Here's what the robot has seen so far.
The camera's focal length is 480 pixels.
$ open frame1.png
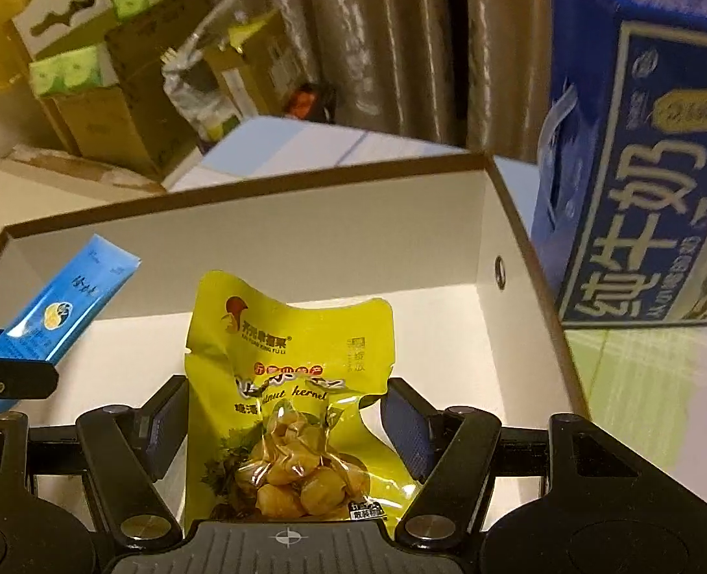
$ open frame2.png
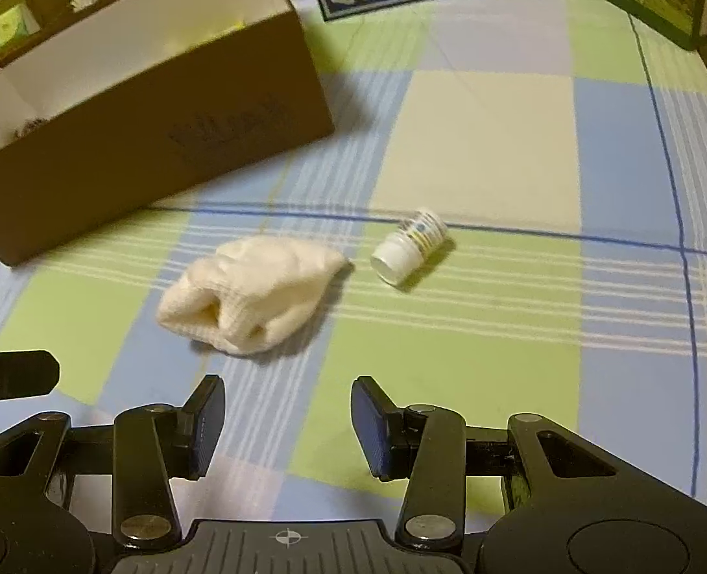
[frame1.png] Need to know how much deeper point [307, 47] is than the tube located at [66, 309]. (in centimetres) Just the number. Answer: 126.4
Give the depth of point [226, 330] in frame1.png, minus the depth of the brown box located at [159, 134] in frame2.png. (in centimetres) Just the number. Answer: -16.9
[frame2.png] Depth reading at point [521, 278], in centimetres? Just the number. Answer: 28.5
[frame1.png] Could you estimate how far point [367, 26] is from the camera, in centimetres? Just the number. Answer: 136.7
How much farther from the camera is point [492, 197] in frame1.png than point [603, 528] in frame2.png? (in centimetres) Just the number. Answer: 21.7
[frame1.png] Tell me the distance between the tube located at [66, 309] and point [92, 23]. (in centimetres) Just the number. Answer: 120.8
